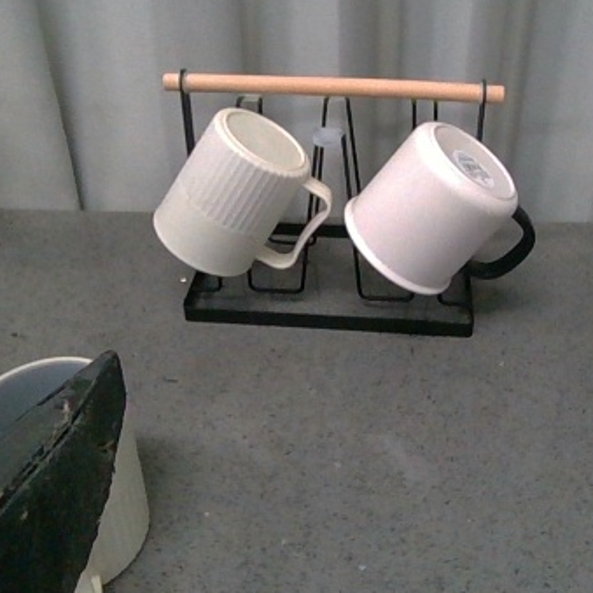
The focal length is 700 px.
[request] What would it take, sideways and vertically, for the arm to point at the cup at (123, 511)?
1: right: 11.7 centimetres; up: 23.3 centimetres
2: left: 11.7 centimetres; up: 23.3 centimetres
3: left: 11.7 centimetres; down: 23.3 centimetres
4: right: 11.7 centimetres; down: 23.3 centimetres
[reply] 3
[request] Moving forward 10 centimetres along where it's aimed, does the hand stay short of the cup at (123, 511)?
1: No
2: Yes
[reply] 2
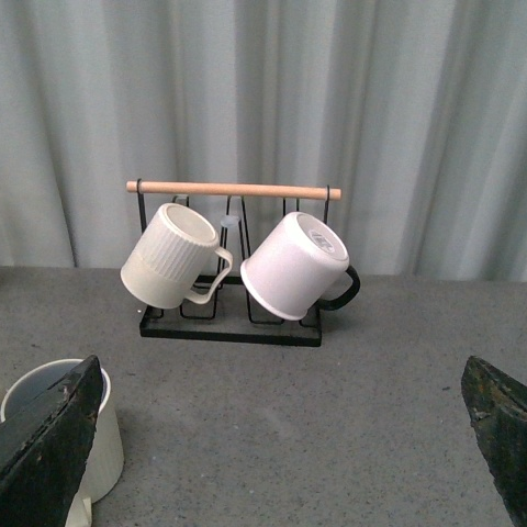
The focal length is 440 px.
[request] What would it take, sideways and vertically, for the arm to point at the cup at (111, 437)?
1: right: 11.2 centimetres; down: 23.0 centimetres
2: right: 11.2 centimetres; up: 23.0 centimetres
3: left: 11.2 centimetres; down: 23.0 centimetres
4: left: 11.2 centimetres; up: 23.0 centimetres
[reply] 3
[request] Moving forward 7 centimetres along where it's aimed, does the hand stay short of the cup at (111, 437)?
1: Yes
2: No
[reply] 1
